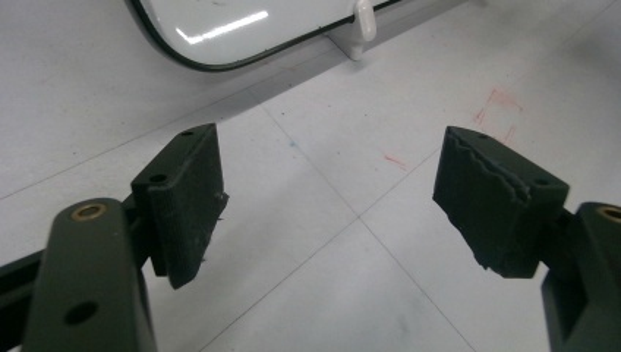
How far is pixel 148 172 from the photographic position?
0.077 metres

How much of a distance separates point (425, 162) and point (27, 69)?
210 millimetres

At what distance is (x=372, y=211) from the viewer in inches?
6.29

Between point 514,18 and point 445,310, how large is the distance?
10.92 inches

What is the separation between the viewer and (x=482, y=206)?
3.21 inches

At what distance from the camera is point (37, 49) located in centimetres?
15.9

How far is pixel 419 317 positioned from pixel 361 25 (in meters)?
0.157

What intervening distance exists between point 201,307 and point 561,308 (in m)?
0.113

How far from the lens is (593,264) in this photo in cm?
5.8

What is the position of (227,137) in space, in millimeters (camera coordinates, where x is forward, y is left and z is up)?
(160, 42, 20)

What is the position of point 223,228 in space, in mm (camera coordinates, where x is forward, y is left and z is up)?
(139, 38, -23)

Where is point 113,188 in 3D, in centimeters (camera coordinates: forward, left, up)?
(13.6, 8.5, -0.5)

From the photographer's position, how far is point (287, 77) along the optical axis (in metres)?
0.188

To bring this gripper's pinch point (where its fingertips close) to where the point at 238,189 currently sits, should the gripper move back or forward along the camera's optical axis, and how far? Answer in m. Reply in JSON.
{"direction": "forward", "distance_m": 0.041}

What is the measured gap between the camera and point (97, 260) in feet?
0.193

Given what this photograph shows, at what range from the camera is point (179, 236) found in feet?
0.251

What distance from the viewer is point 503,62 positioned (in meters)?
0.250

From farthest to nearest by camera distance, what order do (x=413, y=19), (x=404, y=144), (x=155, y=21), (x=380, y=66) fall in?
(x=413, y=19), (x=380, y=66), (x=404, y=144), (x=155, y=21)

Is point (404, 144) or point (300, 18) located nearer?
point (300, 18)

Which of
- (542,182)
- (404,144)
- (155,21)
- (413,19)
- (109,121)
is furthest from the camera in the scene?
(413,19)

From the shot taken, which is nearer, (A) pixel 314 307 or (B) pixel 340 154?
(A) pixel 314 307

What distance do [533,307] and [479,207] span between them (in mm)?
114

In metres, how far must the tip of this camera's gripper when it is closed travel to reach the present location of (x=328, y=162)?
0.060

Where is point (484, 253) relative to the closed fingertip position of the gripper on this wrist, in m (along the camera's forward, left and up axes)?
(-0.024, -0.041, -0.025)

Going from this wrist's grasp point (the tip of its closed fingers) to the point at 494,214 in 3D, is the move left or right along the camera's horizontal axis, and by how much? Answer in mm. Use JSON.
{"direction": "right", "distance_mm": 41}

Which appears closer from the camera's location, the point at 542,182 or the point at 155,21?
the point at 542,182

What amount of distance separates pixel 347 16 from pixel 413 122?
0.240 feet
